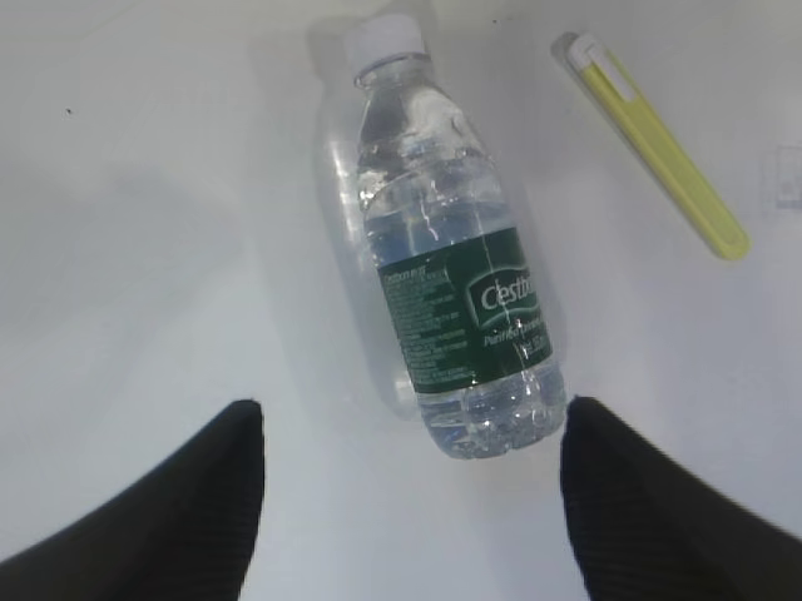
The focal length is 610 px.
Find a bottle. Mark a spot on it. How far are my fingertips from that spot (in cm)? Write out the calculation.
Where the fingertips would meet: at (412, 442), depth ≈ 12.0 cm
Bottle: at (449, 259), depth ≈ 22.8 cm
Ahead = object depth − fingertip depth = 22.8 − 12.0 = 10.8 cm
Right of the fingertips ≈ 1.6 cm
Down from the fingertips ≈ -3.9 cm
Straight-line distance = √(ahead² + right² + down²) = √(10.8² + 1.6² + (-3.9)²) = 11.6 cm
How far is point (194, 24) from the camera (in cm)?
27.4
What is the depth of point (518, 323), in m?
0.232
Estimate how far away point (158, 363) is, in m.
0.274
